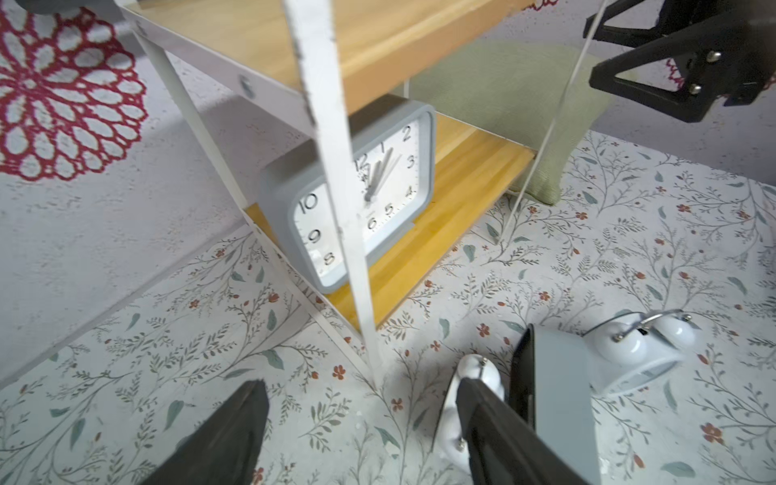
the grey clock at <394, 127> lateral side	right
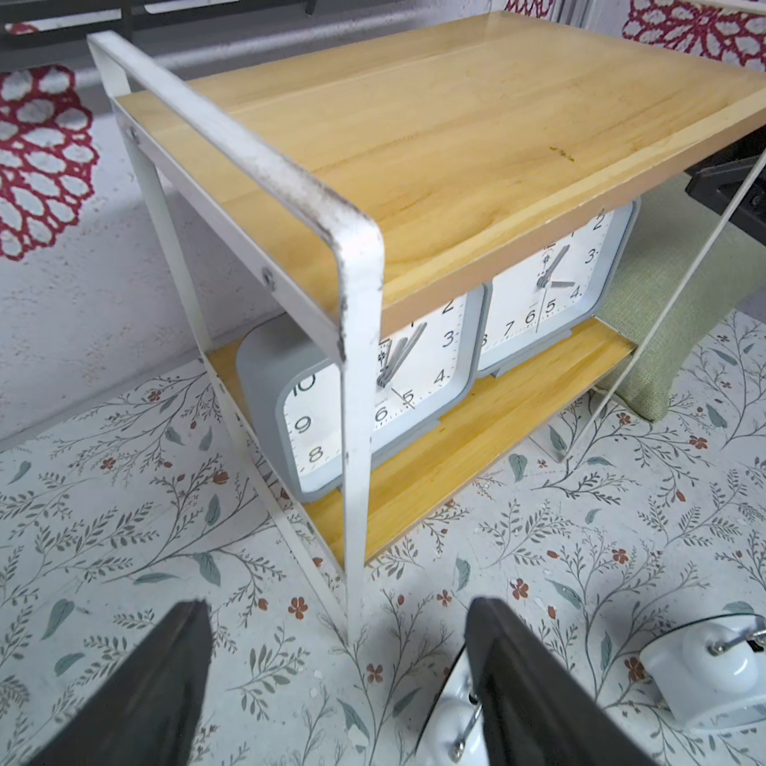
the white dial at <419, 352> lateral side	right
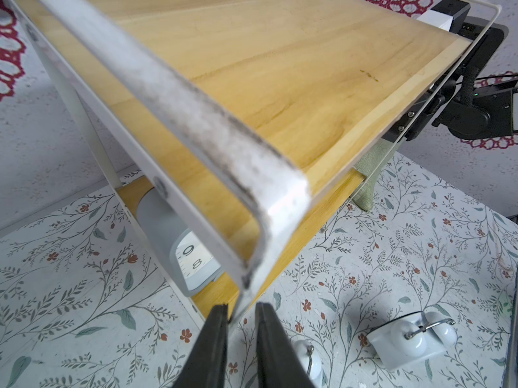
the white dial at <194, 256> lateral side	left
